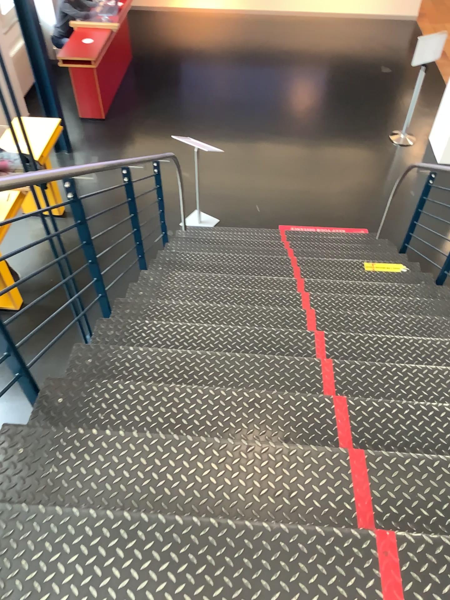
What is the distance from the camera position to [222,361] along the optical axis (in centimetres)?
222

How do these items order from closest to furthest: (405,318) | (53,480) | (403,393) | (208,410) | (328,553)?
1. (328,553)
2. (53,480)
3. (208,410)
4. (403,393)
5. (405,318)

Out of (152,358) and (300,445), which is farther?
(152,358)

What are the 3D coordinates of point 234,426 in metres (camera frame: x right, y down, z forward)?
(0.04, 0.46, 1.73)

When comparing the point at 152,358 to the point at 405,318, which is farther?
the point at 405,318

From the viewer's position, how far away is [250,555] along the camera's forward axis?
3.90 feet

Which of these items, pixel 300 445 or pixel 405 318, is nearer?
pixel 300 445

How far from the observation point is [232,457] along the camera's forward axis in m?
1.55

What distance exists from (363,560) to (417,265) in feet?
10.5

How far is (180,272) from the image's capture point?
3.66 metres

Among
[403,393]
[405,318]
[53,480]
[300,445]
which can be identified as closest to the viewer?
[53,480]

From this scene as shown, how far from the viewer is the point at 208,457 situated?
1551mm

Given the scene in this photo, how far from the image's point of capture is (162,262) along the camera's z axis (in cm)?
394

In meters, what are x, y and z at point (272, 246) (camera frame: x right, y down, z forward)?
(0.44, -0.44, 4.57)

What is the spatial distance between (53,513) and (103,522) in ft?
0.46

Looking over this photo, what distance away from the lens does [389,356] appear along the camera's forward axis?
2.35 metres

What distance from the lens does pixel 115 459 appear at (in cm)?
153

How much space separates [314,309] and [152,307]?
96 cm

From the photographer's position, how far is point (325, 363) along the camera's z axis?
209 centimetres

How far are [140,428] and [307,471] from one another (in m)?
0.57

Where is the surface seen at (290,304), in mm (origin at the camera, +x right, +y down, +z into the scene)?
(402, 66, 3000)

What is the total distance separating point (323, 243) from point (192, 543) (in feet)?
12.7

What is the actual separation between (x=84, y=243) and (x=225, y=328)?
826mm
